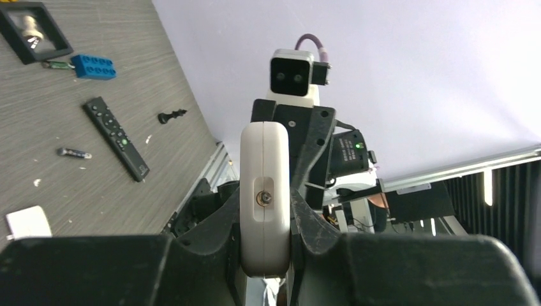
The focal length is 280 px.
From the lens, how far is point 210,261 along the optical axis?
0.159ft

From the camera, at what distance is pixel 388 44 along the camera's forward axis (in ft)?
2.37

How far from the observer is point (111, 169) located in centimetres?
44.0

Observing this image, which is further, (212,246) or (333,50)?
(333,50)

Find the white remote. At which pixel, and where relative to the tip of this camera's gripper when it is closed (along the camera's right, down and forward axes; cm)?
[265, 192], offset (0.1, -0.6, -5.8)

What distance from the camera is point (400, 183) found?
88.0cm

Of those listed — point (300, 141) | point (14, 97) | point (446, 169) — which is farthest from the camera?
point (446, 169)

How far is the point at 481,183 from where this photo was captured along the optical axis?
3.59 m

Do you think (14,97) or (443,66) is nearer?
(14,97)

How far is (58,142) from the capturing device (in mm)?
366

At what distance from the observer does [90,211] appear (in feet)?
1.27

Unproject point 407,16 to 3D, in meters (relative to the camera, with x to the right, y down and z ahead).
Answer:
(0.348, -0.349, 0.692)

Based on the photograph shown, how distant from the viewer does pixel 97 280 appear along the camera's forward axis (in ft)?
0.10

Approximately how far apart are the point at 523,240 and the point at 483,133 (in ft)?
10.94

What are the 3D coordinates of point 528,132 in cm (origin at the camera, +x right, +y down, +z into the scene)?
(74.6, -6.0, 78.9)

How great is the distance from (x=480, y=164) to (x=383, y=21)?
20.55 inches

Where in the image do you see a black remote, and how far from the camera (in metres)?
(116,138), 0.450 metres

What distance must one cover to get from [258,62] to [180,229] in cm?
48.3

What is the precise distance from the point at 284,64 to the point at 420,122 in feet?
2.22
